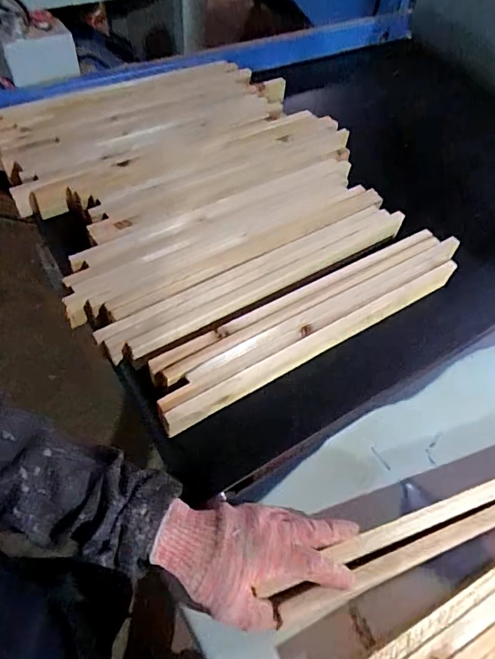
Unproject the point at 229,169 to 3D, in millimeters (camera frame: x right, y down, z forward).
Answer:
(-31, -281, 805)

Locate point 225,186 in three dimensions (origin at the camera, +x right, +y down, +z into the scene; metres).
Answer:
(-0.038, -0.242, 0.778)

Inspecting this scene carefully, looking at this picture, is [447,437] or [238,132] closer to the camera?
[447,437]

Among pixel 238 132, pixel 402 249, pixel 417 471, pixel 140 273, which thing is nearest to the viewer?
pixel 417 471

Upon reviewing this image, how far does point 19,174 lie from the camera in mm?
749

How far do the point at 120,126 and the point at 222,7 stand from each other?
1.903 meters

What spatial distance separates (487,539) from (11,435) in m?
0.499

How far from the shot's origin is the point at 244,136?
0.852m

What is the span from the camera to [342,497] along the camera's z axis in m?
0.530

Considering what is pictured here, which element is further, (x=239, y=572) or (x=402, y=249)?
(x=402, y=249)

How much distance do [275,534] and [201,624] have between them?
0.123 m

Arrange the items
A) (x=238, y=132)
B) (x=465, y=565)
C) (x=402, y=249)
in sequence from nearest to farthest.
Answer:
(x=465, y=565) → (x=402, y=249) → (x=238, y=132)

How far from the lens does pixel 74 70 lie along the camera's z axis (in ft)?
2.921

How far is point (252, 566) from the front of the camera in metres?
0.409

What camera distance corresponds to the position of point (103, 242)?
2.226ft

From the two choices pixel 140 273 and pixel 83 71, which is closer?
pixel 140 273

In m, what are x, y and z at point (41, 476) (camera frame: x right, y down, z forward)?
(-0.181, 0.129, 0.402)

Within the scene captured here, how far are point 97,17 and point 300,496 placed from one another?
86.58 inches

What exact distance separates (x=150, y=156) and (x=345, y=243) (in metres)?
0.369

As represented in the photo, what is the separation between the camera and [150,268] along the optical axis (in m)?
0.655

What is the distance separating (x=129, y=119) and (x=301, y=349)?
573 millimetres

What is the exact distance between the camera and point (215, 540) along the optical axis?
0.418m

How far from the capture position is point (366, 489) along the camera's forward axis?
21.11 inches
